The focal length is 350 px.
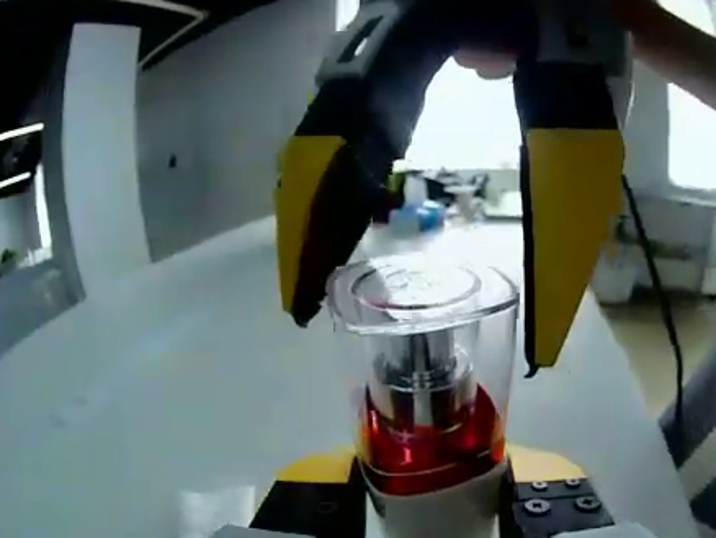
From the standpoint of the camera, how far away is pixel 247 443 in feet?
0.793

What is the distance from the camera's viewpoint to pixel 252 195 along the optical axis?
2647 mm

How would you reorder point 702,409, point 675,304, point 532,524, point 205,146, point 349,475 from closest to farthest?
point 532,524
point 349,475
point 702,409
point 675,304
point 205,146

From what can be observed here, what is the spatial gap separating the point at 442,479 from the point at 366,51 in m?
0.120

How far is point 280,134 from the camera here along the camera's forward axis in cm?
245.3

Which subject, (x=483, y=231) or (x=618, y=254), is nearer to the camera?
(x=483, y=231)

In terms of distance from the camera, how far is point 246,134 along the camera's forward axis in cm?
250.1

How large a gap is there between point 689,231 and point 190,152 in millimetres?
3759

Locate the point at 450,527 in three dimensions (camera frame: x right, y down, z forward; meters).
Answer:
(0.021, 0.065, 0.067)

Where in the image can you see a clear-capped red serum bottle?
(424, 407)

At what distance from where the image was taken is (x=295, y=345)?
1.276 feet

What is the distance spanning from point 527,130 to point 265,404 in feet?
0.978

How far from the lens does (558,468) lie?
70mm

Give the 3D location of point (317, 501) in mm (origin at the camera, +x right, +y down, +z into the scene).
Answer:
(-12, 55, 70)

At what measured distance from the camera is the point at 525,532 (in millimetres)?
50

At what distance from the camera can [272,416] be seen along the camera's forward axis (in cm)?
27.3

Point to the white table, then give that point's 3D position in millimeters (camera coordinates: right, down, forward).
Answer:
(143, 391), at (-253, 128, 323)

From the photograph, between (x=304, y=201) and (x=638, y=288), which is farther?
(x=638, y=288)

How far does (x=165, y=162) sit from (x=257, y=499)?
10.219 feet
